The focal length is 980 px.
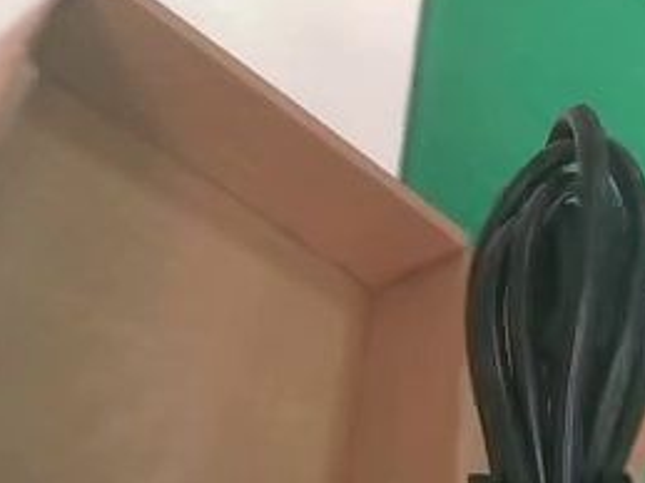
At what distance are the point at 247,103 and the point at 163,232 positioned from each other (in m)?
0.054

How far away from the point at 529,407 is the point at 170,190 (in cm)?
24.1

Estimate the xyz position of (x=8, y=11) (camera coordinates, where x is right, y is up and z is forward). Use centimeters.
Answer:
(-10.4, 7.8, 34.7)

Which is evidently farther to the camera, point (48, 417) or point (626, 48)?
point (626, 48)

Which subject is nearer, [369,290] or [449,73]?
[369,290]

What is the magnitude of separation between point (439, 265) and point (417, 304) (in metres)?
0.019

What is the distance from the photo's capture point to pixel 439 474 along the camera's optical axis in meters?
0.336

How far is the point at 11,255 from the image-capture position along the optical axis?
31.2cm

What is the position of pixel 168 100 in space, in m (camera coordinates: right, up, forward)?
(-0.051, 0.049, 0.346)

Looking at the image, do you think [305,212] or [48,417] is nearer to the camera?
[48,417]

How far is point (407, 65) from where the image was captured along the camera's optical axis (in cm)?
51.6

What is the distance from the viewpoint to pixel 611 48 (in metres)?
0.730

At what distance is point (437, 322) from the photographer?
1.246ft

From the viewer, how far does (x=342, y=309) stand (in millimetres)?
400

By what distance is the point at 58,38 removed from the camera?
0.328 metres

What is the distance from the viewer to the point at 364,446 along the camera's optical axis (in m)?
0.369

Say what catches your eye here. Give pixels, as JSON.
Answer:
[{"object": "cord", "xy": [564, 319]}]

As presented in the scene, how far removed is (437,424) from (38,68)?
0.181 metres
